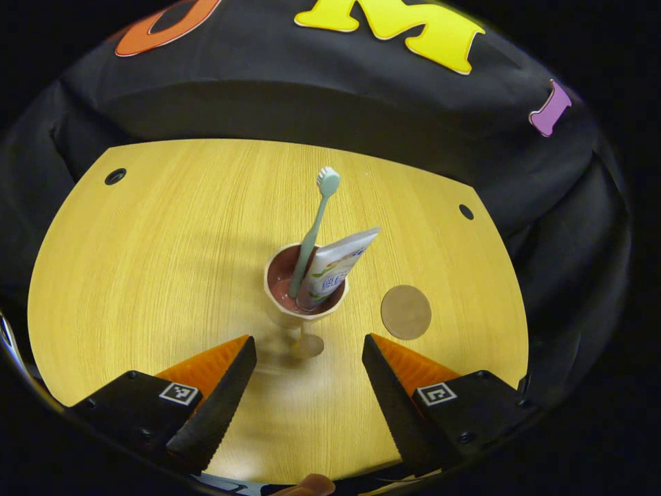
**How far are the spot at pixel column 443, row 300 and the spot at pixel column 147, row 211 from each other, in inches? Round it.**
20 in

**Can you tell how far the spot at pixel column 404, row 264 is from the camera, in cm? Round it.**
34 cm

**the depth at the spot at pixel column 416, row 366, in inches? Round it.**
4 in

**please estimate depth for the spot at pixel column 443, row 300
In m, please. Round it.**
0.32 m

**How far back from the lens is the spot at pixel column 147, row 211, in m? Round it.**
0.26 m

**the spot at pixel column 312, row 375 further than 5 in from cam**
yes

